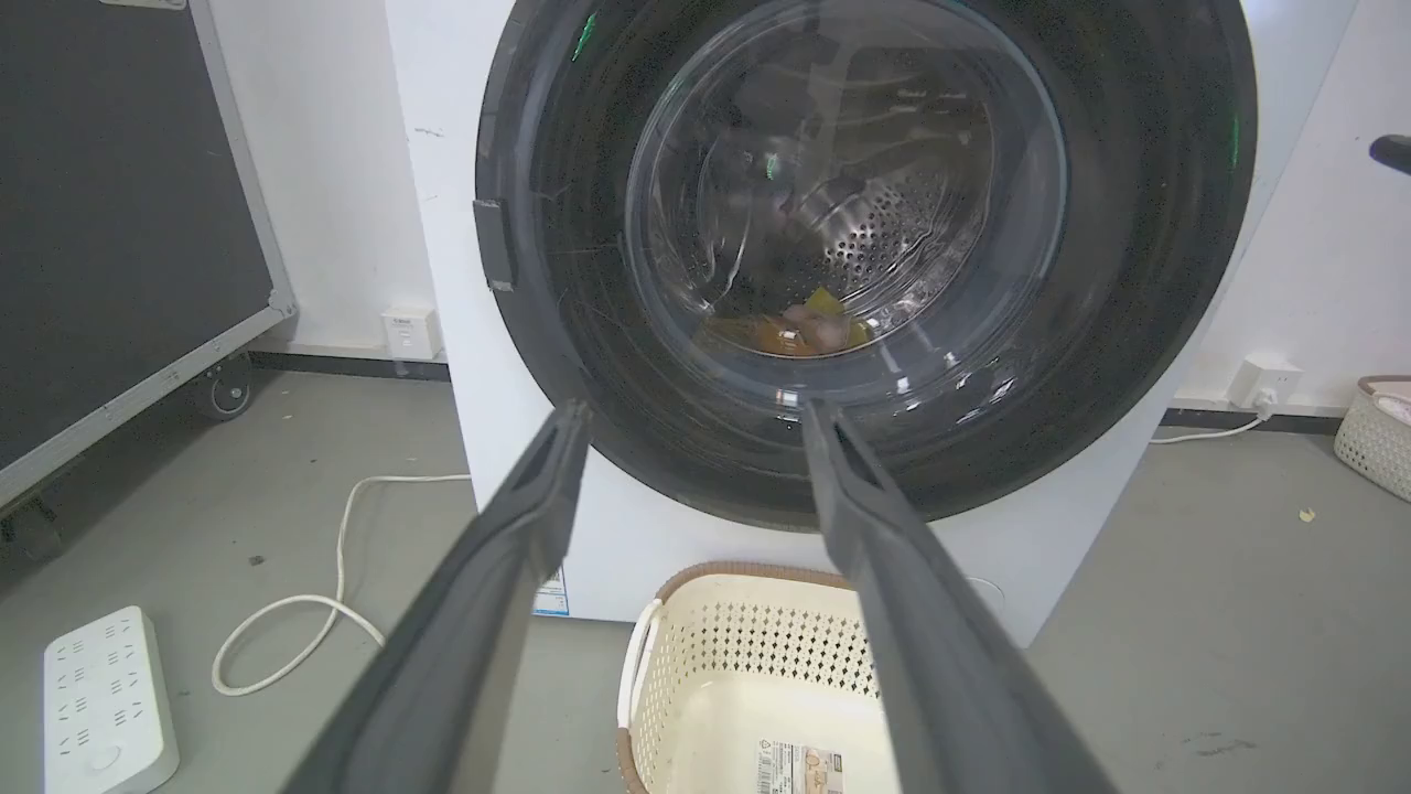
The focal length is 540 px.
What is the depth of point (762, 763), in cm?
51.9
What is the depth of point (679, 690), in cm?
56.7
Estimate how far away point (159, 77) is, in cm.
73.7
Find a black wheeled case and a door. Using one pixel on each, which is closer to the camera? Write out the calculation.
Black wheeled case: at (111, 221), depth ≈ 69.7 cm
Door: at (1103, 331), depth ≈ 37.3 cm
Comparison: 37.3 < 69.7
Closer to the camera: door
